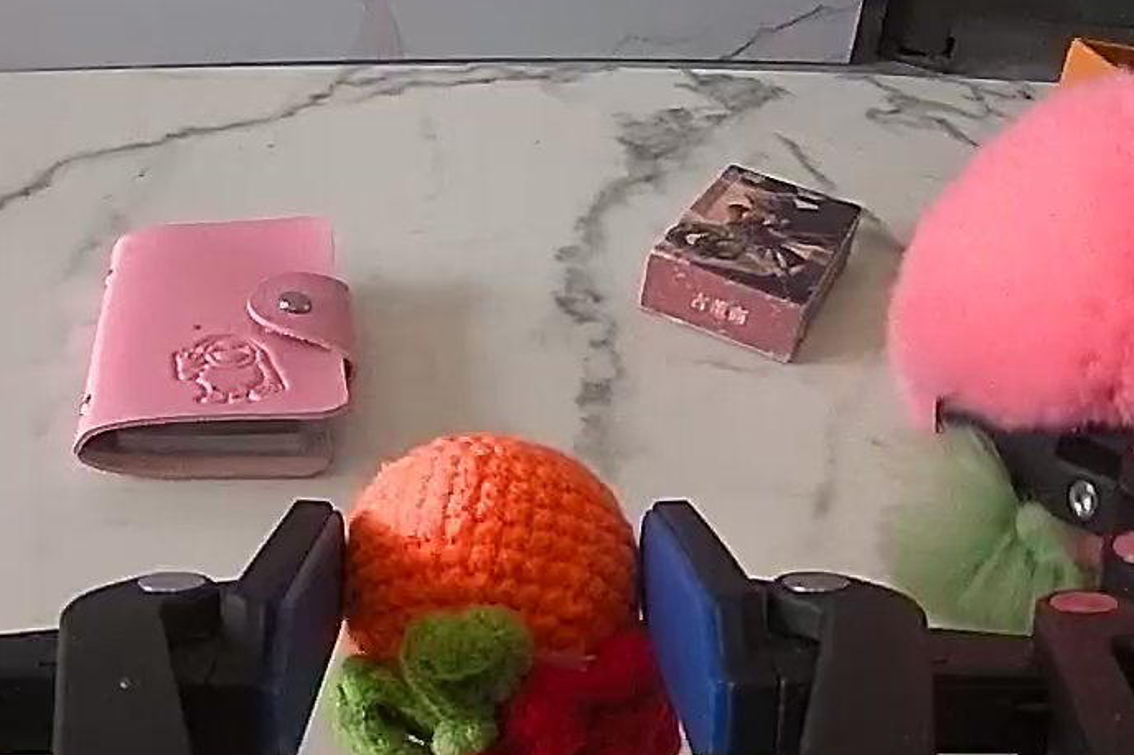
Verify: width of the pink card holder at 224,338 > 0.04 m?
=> Yes.
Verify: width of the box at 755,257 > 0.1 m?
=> No.
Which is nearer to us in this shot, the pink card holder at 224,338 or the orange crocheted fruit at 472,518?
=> orange crocheted fruit
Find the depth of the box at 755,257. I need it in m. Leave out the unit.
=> 0.411
